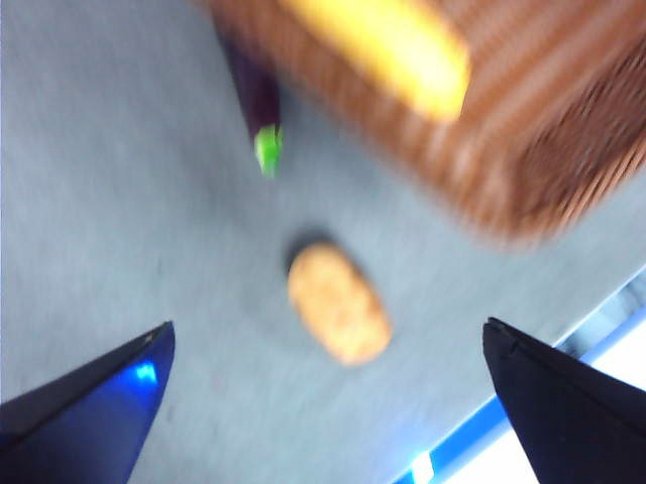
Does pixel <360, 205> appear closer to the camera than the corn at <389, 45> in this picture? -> no
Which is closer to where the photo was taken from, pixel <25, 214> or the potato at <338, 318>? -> the potato at <338, 318>
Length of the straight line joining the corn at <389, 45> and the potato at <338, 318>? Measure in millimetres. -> ~180 millimetres
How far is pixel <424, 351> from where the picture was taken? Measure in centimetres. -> ~37.0 centimetres
